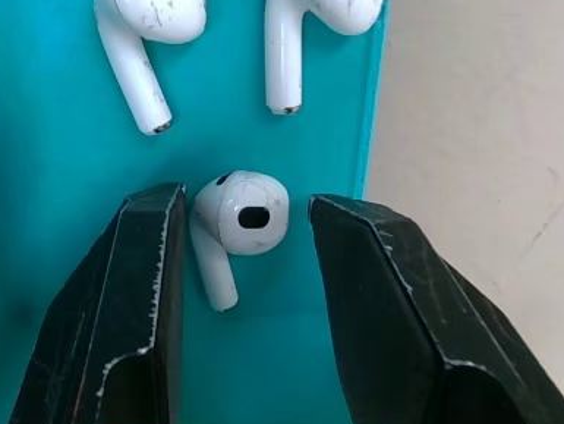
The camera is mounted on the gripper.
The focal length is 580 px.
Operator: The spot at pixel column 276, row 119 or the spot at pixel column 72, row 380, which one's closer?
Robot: the spot at pixel column 72, row 380
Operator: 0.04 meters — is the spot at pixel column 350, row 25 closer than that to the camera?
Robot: no
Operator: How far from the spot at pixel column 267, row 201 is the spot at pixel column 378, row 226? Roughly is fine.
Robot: 0.03 meters
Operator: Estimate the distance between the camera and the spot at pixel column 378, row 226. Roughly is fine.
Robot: 0.08 meters
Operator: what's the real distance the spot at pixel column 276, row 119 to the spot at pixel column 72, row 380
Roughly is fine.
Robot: 0.06 meters
